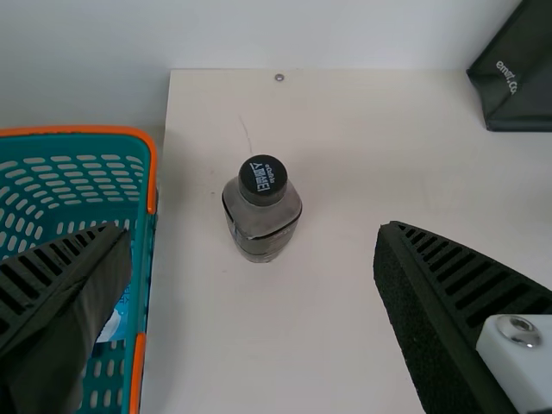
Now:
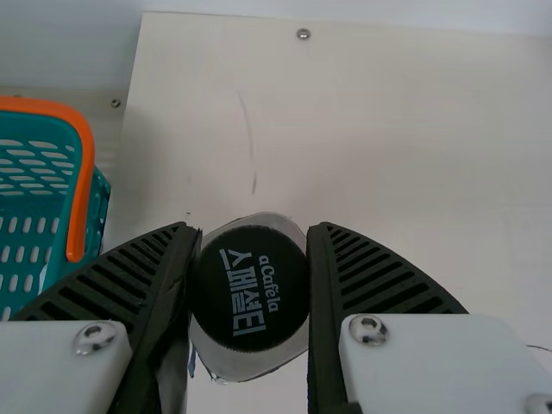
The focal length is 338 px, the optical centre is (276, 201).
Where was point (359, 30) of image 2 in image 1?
[316, 73]
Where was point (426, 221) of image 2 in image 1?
[370, 187]
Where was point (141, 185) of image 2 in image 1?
[181, 178]
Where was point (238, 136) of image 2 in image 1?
[242, 144]
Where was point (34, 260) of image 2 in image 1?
hidden
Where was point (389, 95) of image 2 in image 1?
[339, 112]
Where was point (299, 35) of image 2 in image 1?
[277, 78]
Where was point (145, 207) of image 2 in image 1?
[184, 191]
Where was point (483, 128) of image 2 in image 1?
[403, 128]
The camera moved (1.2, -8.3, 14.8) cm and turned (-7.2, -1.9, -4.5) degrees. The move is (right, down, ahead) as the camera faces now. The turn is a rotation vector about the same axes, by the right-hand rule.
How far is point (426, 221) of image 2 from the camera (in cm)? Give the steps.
In image 1: (370, 187)
Lens distortion: small
Without the rotation = (370, 187) rotated by (7.2, 1.9, 4.5) degrees = (386, 152)
Parallax in y = 152 - 221 = -69 px
Pixels from centre = 152 - 201 = -49 px
Depth = (focal length * move down - pixels from centre * move ahead) / parallax = (338 * (-8.3) - (-49) * 14.8) / (-69) = (-2805.4 - (-725.2)) / (-69) = -2080.2 / (-69) = 30.1 cm
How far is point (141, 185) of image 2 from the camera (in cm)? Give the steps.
In image 1: (181, 178)
Lens distortion: small
Without the rotation = (181, 178) rotated by (7.2, 1.9, 4.5) degrees = (195, 128)
Parallax in y = 128 - 185 = -57 px
Pixels from centre = 128 - 201 = -73 px
Depth = (focal length * move down - pixels from centre * move ahead) / parallax = (338 * (-8.3) - (-73) * 14.8) / (-57) = (-2805.4 - (-1080.4)) / (-57) = -1725 / (-57) = 30.3 cm
